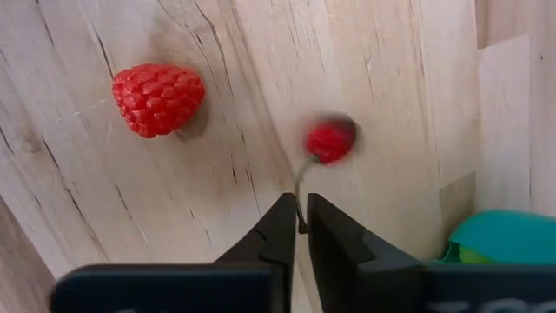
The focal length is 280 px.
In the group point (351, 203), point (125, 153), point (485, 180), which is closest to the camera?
point (125, 153)

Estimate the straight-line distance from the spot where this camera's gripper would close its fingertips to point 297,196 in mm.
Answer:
21

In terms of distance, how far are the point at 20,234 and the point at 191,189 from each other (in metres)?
0.057

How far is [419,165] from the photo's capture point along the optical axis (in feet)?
0.506

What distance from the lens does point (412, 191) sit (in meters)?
0.157

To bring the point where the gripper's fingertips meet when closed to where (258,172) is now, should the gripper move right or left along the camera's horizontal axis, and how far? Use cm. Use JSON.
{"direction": "left", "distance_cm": 1.9}

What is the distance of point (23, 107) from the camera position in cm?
8.8

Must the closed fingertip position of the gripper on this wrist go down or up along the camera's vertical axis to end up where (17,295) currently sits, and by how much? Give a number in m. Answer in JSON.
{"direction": "down", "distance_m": 0.028}

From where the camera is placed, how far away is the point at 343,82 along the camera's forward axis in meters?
0.127

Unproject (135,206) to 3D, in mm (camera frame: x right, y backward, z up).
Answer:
(-54, -105, -18)

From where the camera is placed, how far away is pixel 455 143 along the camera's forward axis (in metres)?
0.162

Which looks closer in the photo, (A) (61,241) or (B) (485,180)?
(A) (61,241)

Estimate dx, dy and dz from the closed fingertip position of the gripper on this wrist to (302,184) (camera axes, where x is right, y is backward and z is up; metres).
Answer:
(0.000, -0.020, 0.007)

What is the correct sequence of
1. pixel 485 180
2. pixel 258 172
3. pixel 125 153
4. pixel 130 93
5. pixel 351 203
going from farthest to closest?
pixel 485 180 > pixel 351 203 > pixel 258 172 > pixel 125 153 > pixel 130 93

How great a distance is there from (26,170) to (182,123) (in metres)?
0.053

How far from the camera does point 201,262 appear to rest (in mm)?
120

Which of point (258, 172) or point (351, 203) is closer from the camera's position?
point (258, 172)

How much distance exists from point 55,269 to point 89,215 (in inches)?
0.89

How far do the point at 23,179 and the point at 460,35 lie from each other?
0.200 metres

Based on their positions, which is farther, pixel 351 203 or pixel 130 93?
pixel 351 203

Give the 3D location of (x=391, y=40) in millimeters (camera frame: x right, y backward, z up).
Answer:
(53, -132, 56)

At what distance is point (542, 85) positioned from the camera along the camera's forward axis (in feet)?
0.591

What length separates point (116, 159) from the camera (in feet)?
0.328

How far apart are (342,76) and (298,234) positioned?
7.6cm

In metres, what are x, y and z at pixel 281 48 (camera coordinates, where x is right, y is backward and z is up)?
(0.001, -0.114, 0.045)

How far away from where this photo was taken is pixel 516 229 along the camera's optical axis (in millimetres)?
145

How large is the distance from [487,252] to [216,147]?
143 mm
